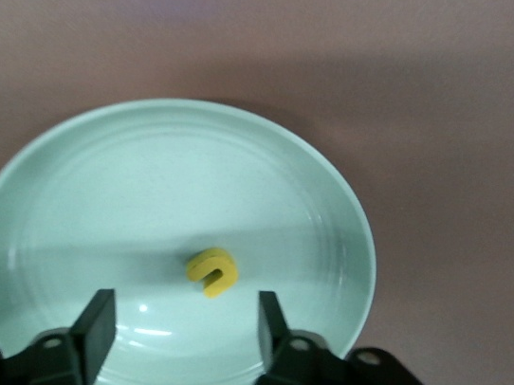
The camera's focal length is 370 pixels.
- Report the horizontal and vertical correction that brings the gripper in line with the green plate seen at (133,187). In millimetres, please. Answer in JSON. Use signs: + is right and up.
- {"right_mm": -29, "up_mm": 51}
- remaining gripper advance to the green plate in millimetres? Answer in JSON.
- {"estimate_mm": 26}
